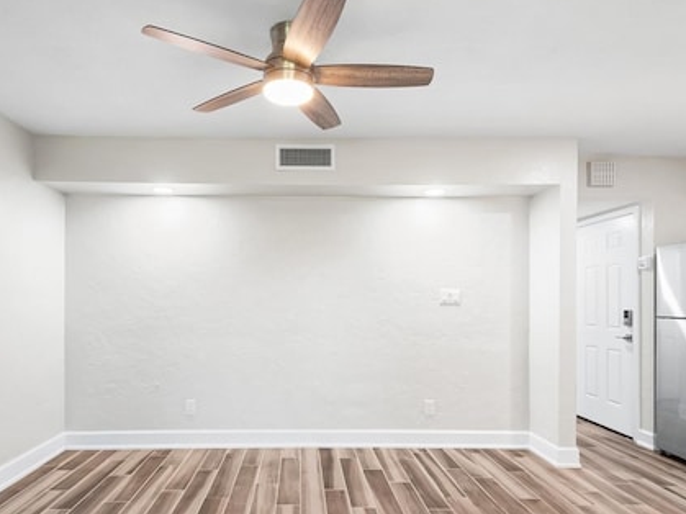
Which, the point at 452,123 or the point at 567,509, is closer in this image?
the point at 567,509

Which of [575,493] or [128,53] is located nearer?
[128,53]

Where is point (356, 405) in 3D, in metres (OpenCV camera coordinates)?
(0.10, 1.29, 3.88)

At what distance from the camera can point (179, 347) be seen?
3782mm

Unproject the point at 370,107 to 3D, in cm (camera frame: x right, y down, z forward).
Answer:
(17, -96, 305)

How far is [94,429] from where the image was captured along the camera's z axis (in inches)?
143

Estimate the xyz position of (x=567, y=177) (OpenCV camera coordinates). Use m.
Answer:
(1.72, -0.60, 3.71)

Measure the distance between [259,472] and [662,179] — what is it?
421 centimetres

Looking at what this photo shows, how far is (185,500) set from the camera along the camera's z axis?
2695 mm

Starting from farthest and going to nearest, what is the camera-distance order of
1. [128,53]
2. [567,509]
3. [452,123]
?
[452,123] > [567,509] > [128,53]

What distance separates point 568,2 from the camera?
206cm

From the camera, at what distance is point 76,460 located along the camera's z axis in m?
3.33

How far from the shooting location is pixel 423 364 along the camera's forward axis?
156 inches

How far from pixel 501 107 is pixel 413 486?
2.57 m

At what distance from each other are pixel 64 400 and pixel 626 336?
16.5 ft

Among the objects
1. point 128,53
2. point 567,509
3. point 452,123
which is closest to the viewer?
point 128,53

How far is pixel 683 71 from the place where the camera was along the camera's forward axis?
2.68 m

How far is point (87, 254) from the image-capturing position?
12.3 ft

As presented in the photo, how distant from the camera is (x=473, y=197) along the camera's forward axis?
409 centimetres

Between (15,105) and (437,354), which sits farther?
(437,354)

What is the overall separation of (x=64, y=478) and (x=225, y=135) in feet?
9.02

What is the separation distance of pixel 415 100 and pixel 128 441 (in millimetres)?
3462

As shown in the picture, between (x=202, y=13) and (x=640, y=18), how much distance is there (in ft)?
6.36
